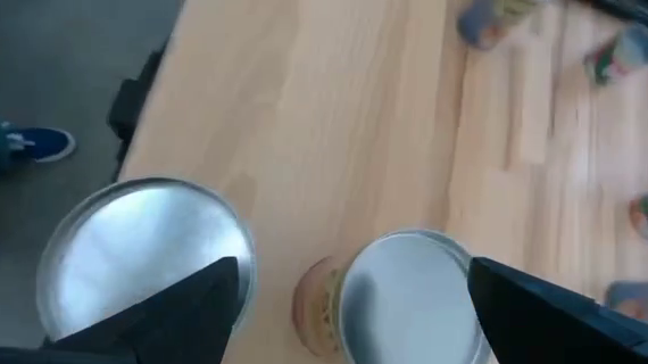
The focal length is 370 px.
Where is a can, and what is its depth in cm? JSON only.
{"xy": [629, 51], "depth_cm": 50.3}
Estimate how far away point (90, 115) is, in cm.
115.6
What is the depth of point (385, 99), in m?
0.275
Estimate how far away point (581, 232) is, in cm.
48.0
